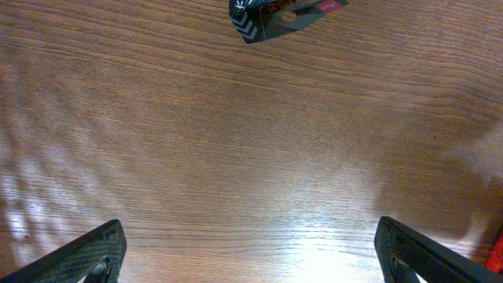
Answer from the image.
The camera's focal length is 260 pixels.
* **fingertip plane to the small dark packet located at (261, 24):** 11.8 cm
